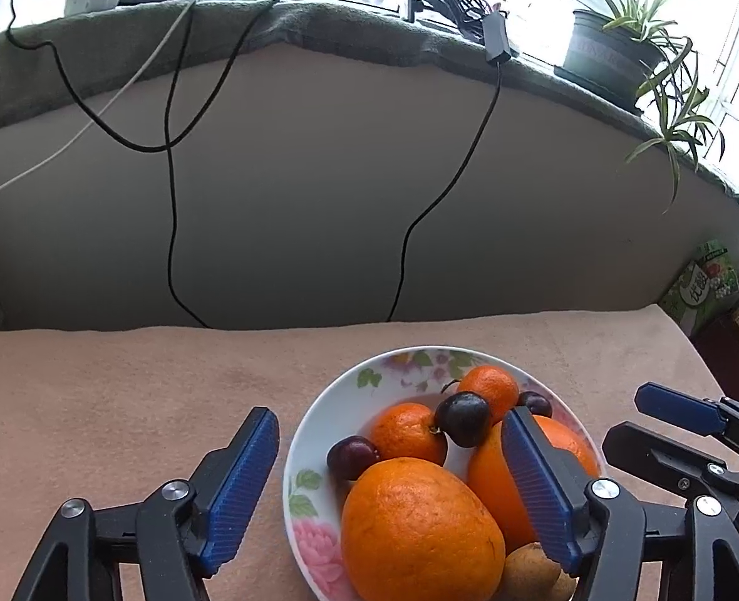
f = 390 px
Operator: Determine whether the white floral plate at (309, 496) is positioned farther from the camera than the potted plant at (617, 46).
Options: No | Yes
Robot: No
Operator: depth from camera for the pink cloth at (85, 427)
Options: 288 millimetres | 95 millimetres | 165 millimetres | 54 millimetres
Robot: 165 millimetres
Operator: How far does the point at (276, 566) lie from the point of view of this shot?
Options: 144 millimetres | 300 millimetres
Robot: 144 millimetres
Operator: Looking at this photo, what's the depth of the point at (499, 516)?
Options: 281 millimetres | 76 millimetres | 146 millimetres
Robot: 146 millimetres
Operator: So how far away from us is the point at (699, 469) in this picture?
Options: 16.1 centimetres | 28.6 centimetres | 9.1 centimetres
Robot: 9.1 centimetres
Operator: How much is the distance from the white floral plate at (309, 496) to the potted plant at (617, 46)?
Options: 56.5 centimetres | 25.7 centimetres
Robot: 56.5 centimetres
